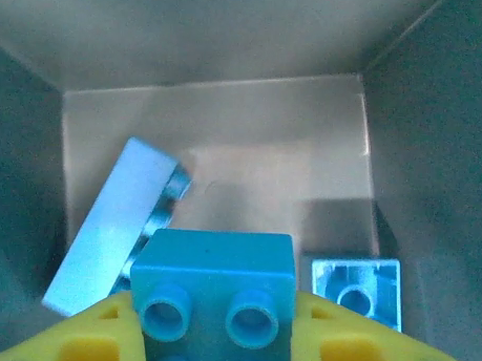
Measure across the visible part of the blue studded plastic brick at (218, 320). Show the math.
Real size: about 2.7 cm
Opposite edges: (140, 320), (291, 320)
Size in pixels = 291 - 140 = 151 px
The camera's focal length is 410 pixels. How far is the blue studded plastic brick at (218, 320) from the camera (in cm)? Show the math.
Depth = focal length * real size / size in pixels = 410 * 2.7 / 151 = 7.3 cm
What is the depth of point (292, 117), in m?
0.176
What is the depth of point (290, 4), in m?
0.109
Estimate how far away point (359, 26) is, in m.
0.126
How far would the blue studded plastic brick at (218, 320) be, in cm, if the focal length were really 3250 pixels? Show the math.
Depth = focal length * real size / size in pixels = 3250 * 2.7 / 151 = 58.1 cm
